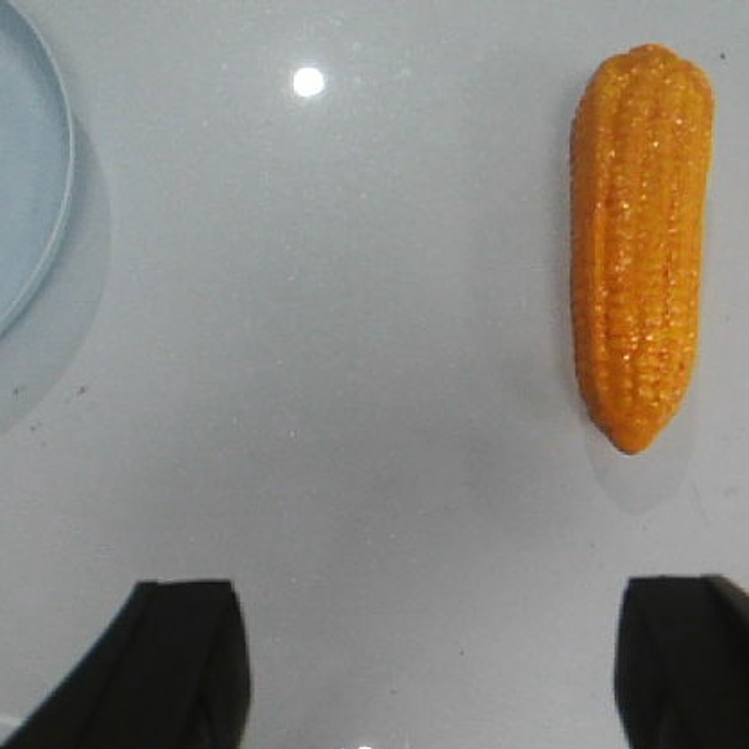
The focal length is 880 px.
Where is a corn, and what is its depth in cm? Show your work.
Pixel: (640, 133)
Opposite edges: (625, 452), (646, 46)
Size in the image = sqrt((646 - 625)**2 + (452 - 46)**2) = 407 px
Real size ~ 13.6 cm
Distance = focal length * real size / size in the image = 880 * 13.6 / 407 = 29.4 cm
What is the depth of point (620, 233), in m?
0.284
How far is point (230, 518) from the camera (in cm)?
30.7
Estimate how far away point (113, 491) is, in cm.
31.0
